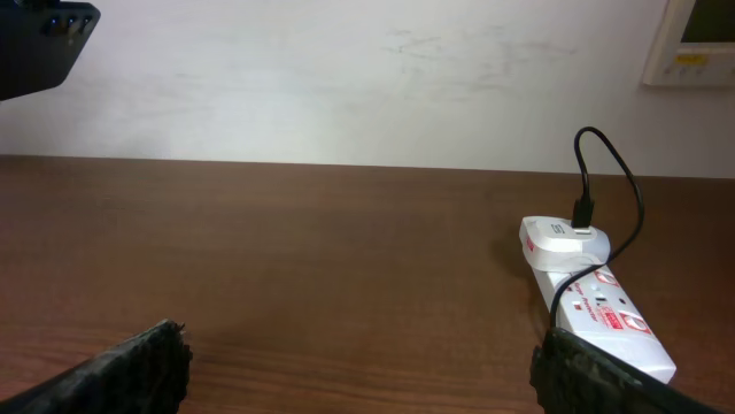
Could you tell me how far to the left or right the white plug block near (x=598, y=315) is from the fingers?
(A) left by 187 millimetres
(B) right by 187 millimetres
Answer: B
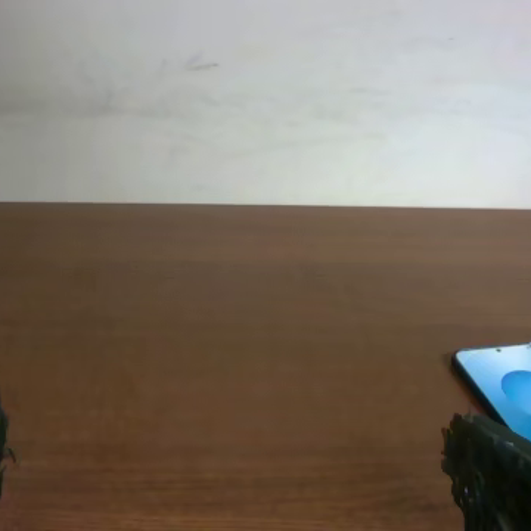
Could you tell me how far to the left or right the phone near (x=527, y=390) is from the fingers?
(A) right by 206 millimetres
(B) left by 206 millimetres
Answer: A
